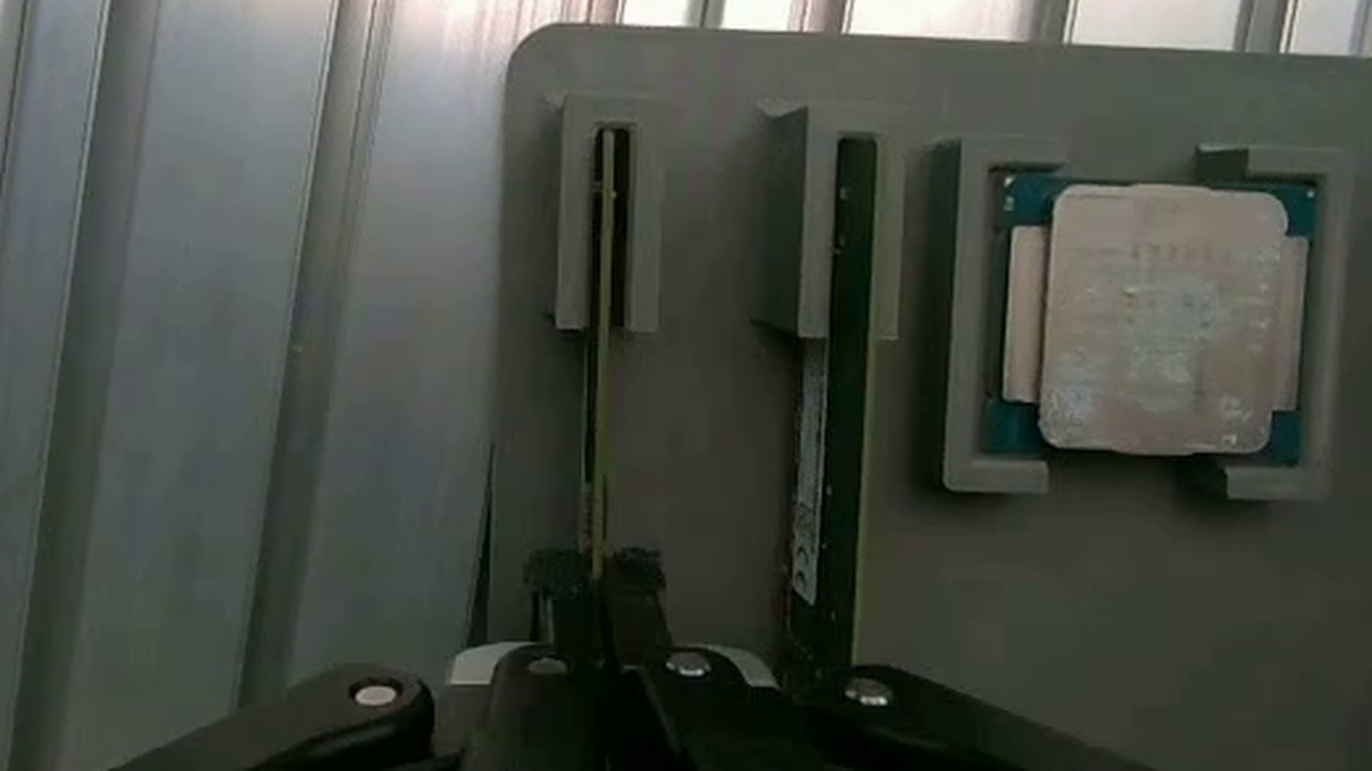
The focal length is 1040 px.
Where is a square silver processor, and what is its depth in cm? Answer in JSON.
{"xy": [1162, 269], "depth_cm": 16.4}
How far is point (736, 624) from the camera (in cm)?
17.9
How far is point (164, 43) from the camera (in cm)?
18.3
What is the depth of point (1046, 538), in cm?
18.0
